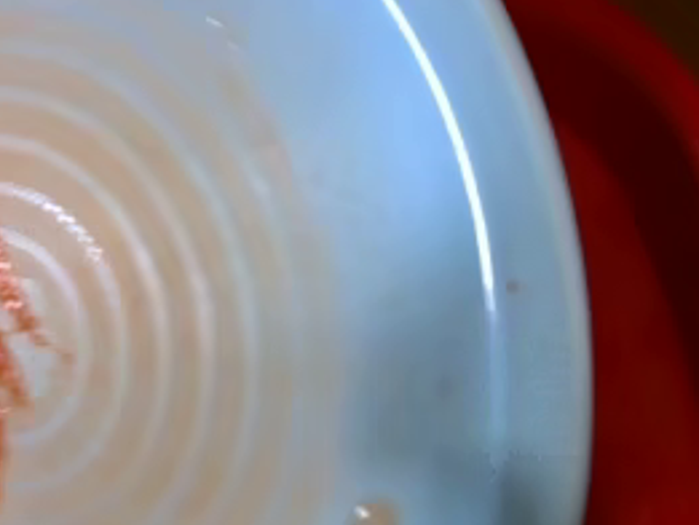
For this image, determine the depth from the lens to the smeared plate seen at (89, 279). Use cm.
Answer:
12.7 cm
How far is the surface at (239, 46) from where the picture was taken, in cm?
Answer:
11.4 cm
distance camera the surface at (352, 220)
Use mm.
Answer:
110 mm
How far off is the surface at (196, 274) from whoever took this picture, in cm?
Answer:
12.0 cm
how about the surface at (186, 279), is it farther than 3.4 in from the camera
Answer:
yes
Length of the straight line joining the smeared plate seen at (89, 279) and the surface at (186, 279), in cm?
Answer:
1.6 cm
